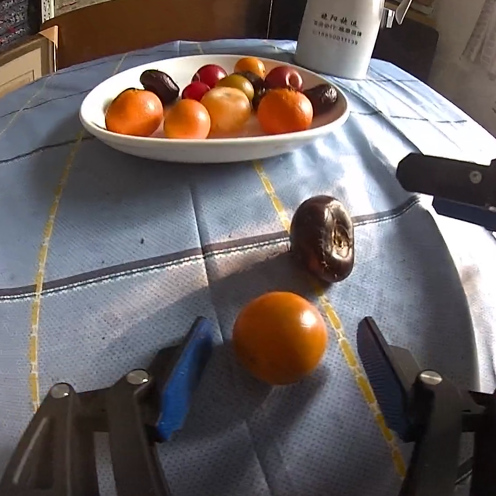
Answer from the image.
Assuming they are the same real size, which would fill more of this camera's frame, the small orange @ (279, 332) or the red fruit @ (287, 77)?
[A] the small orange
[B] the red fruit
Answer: [A]
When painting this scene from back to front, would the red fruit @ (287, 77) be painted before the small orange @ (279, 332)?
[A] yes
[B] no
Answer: [A]
